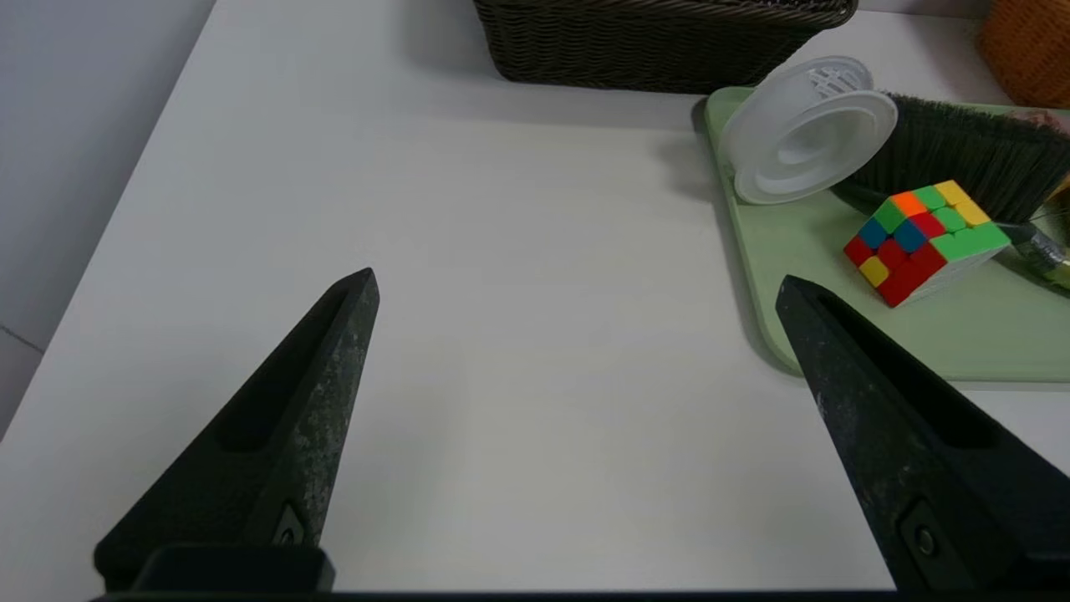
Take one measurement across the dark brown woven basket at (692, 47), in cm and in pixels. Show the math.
Real span ≈ 24.1 cm
Opposite edges: (489, 46), (798, 46)
Span in the image = 798 - 489 = 309 px
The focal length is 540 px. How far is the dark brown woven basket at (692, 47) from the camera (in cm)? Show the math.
Distance from the camera = focal length * real span / span in the image = 540 * 24.1 / 309 = 42.1 cm
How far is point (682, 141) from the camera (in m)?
0.433
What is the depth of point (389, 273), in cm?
34.7
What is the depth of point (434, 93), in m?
0.439
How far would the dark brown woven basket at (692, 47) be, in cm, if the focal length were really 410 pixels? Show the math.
Distance from the camera = focal length * real span / span in the image = 410 * 24.1 / 309 = 32.0 cm
